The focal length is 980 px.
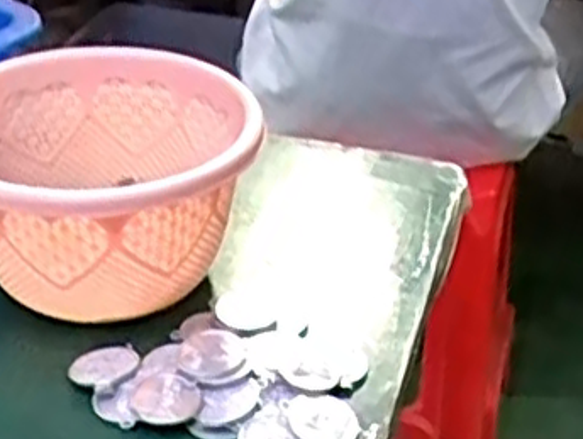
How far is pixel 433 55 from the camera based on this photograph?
3.193 ft

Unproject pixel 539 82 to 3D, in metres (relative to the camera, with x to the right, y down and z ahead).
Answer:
(0.268, -0.148, 1.047)

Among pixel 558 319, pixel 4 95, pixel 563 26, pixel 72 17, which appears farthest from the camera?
pixel 72 17

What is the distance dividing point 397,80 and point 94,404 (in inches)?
26.15

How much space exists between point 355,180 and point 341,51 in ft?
1.435

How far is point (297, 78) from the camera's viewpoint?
41.34 inches

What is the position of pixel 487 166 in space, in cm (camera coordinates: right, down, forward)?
(22.0, -5.9, 109.3)

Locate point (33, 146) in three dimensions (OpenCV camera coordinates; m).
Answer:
(-0.130, -0.037, 0.507)

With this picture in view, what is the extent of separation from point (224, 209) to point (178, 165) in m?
0.086

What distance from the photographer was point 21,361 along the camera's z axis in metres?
0.440

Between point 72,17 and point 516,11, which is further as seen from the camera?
point 72,17

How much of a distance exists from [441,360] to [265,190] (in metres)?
0.634

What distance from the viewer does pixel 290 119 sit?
3.610 feet

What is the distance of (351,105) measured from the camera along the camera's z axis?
3.464ft

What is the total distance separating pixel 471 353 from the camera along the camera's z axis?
3.922ft

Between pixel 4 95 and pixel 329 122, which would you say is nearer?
pixel 4 95

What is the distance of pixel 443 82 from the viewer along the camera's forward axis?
39.42 inches

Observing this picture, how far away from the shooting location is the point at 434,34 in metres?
0.955

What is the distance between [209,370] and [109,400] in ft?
0.140

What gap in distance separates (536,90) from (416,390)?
1.288 ft

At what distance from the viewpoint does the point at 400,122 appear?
1.060 m

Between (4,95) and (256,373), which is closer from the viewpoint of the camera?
(256,373)

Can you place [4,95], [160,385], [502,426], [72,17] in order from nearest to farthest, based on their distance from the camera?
[160,385]
[4,95]
[502,426]
[72,17]
